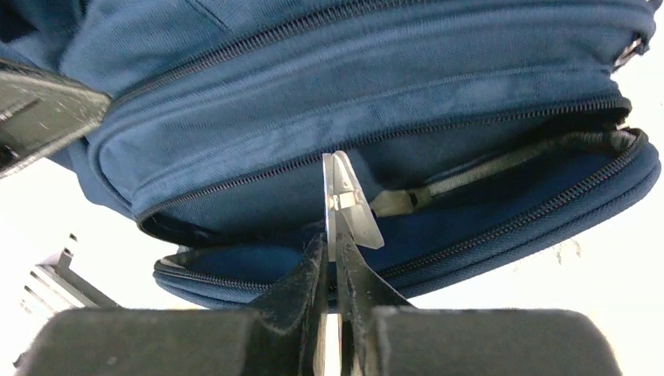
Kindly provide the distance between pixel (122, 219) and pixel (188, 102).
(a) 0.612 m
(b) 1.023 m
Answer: a
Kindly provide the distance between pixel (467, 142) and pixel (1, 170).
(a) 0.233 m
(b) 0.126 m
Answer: a
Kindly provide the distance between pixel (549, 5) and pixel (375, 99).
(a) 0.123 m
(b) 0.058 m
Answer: b
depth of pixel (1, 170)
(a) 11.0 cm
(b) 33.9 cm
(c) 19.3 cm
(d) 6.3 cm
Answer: c
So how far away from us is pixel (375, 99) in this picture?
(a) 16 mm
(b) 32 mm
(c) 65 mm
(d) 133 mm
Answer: d
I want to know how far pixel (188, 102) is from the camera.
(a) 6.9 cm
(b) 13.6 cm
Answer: b
